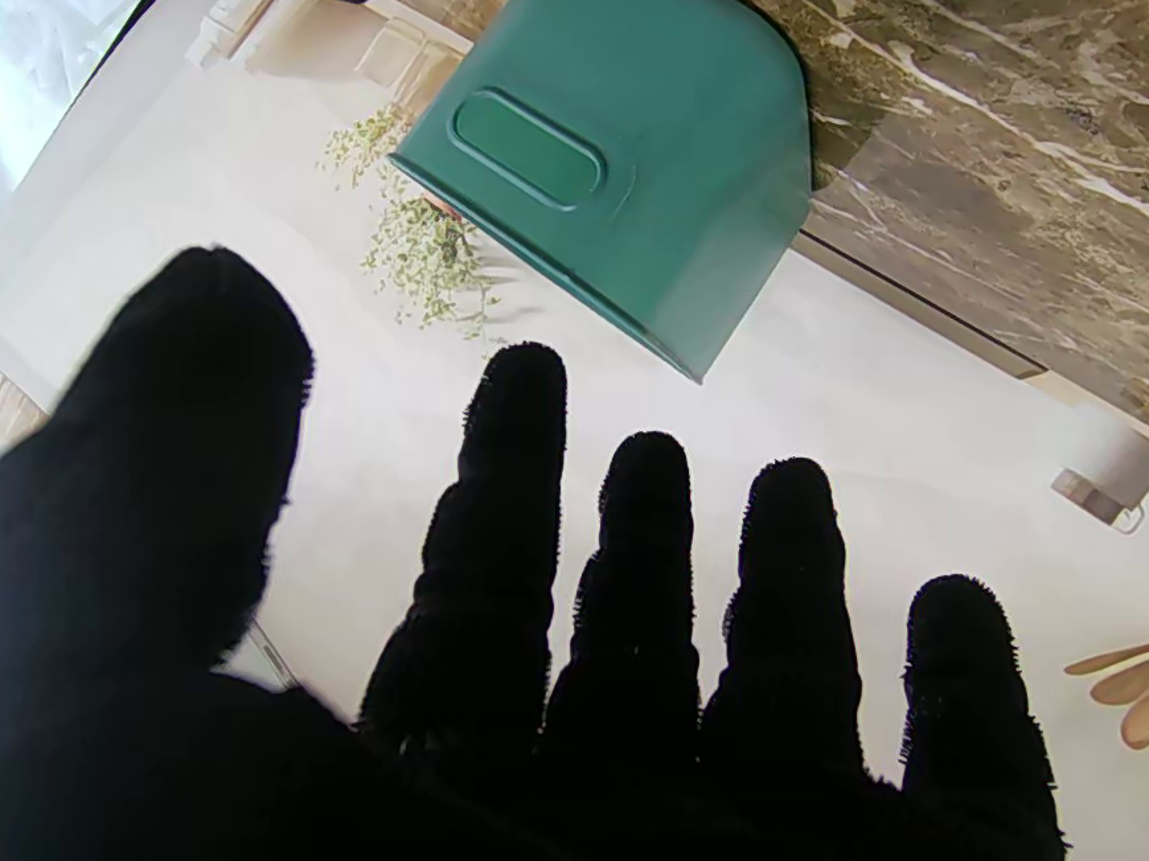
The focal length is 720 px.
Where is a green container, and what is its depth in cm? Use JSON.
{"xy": [611, 131], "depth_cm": 31.1}
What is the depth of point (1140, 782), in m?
0.48
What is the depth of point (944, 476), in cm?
57.5
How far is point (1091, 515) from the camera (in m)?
0.53
